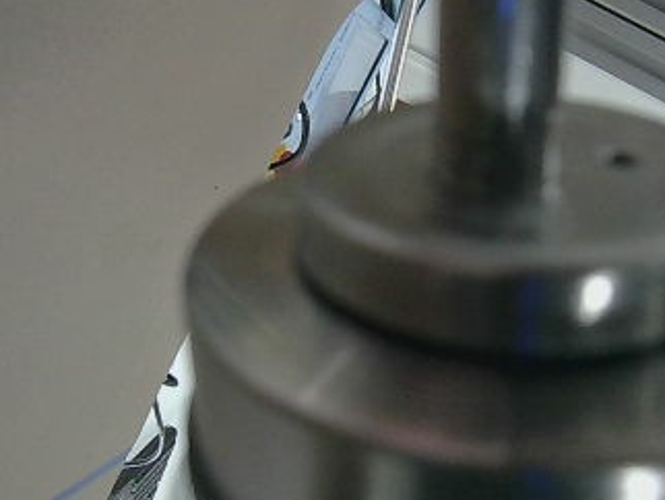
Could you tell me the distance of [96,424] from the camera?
1.872 ft

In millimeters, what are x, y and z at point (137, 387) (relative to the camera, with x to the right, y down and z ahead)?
(-123, 87, 608)

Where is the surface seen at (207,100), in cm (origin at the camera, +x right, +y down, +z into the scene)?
(-6.0, -7.2, 46.6)

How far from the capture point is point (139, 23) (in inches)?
14.36

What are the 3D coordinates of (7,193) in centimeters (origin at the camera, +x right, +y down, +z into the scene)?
(-11.4, -2.0, 34.1)

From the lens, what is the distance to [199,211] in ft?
1.767

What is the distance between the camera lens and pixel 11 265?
0.372 m

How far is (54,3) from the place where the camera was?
1.008 feet

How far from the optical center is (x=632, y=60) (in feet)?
1.728

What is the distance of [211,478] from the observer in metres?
0.260

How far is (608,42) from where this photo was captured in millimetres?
529

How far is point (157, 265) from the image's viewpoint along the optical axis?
0.523 meters
